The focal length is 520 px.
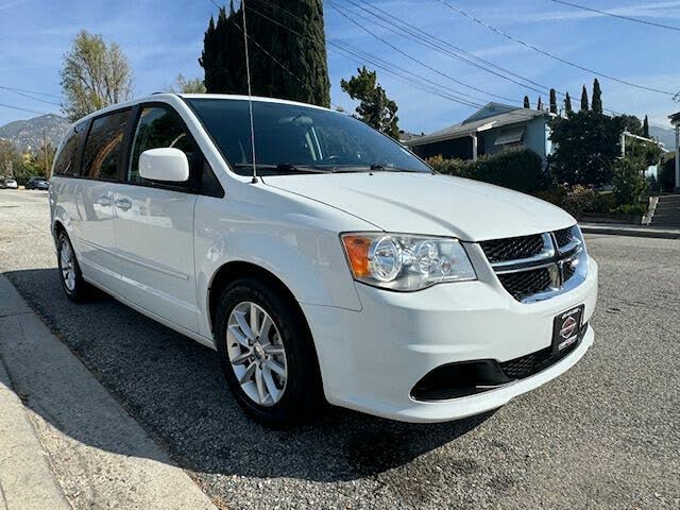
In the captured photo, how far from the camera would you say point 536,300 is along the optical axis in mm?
2250

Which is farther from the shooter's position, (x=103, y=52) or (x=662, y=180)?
(x=103, y=52)

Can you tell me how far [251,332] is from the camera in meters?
2.57

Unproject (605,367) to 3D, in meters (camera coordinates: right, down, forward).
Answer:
(1.68, 0.71, 3.30)

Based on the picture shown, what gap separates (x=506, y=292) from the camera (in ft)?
7.06

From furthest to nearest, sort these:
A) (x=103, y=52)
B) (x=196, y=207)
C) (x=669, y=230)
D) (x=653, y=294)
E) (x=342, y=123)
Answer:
1. (x=103, y=52)
2. (x=669, y=230)
3. (x=653, y=294)
4. (x=342, y=123)
5. (x=196, y=207)

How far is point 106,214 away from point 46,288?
2.43 meters

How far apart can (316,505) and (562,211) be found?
2.09m

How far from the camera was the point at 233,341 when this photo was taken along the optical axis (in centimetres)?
268

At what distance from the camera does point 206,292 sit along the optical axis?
9.08 ft

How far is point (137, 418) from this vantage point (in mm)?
2719

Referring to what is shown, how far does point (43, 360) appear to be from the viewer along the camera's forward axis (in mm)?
3512

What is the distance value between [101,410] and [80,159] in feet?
8.89

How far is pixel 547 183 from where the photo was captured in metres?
18.5

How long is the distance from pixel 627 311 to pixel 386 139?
2.64m

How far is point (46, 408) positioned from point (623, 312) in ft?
14.5

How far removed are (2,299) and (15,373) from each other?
227 cm

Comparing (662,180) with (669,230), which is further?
(662,180)

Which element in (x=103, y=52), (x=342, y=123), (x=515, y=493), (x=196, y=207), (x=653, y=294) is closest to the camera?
(x=515, y=493)

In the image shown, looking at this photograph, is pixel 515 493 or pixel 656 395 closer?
pixel 515 493

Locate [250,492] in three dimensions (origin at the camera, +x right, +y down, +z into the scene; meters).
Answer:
(-0.36, 0.95, 2.09)

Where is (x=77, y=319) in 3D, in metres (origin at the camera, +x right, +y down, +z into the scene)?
(-2.25, 0.55, 4.47)

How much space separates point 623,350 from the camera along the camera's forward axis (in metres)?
3.62
